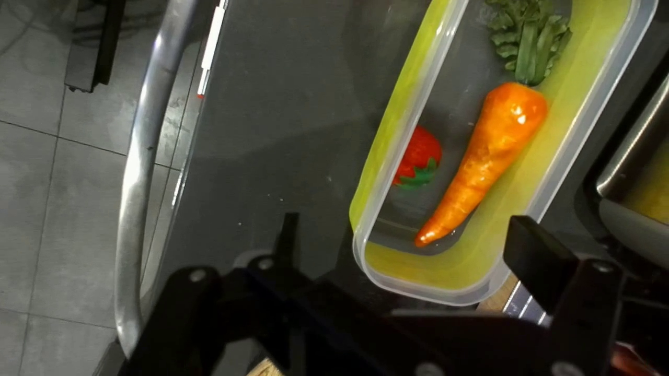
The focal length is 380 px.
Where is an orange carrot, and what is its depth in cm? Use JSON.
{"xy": [514, 110], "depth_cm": 25.4}
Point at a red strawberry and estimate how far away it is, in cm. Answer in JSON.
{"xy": [421, 158], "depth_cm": 25.0}
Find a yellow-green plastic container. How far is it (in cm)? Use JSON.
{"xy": [451, 273], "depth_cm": 29.7}
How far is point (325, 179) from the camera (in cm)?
29.5
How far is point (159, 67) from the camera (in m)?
0.331
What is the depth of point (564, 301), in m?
0.092
